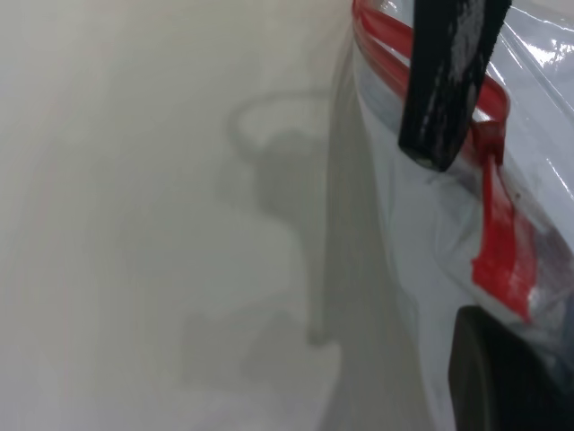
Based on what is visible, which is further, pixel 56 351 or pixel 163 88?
pixel 163 88

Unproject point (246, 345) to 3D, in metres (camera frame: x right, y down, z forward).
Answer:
(-0.021, 0.054, 0.241)

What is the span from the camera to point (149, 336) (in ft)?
0.802

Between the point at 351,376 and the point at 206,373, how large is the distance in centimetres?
6.2

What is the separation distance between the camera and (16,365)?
237 mm

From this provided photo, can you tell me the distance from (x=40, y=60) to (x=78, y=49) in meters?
0.022

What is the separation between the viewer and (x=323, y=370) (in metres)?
0.239

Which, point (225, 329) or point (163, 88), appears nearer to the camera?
point (225, 329)

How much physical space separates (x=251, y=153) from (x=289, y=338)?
0.340 feet

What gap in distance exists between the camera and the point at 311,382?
235 millimetres

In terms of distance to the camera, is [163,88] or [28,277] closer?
[28,277]

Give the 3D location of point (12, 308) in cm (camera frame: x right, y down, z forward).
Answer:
(-12.6, 3.9, 24.9)

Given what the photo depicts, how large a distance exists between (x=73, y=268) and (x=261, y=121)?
0.124m

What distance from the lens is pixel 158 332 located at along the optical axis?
9.66 inches

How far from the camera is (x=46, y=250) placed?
264 millimetres

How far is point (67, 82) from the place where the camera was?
0.316 metres

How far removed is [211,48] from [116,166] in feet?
0.317

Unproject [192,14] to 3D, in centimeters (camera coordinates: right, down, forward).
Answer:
(-6.3, -12.9, 34.6)

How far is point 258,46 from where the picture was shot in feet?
1.095

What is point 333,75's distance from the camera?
0.325 metres

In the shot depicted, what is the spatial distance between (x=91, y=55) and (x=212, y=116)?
0.280 feet
